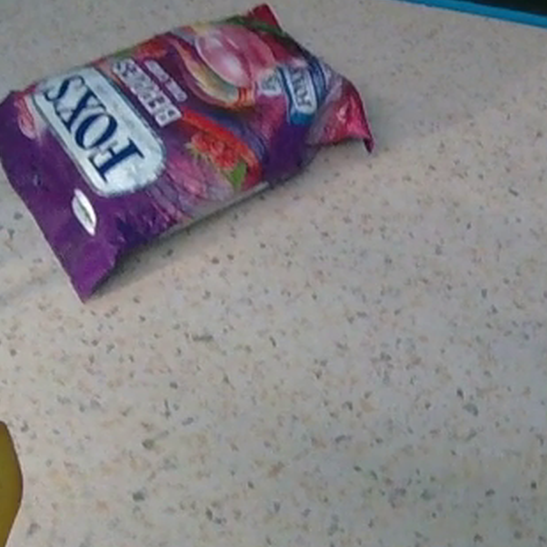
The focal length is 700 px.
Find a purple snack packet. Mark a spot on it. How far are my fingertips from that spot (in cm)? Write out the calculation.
Where the fingertips would meet: at (359, 455), depth ≈ 9.3 cm
Purple snack packet: at (179, 131), depth ≈ 29.6 cm
Forward = object depth - fingertip depth = 29.6 - 9.3 = 20.3 cm
Right of the fingertips ≈ -7.4 cm
Down from the fingertips ≈ -6.3 cm
Distance = sqrt(forward^2 + right^2 + down^2) = sqrt(20.3^2 + (-7.4)^2 + (-6.3)^2) = 22.5 cm
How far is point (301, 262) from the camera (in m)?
0.288
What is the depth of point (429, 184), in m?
0.326
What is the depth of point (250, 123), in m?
0.303
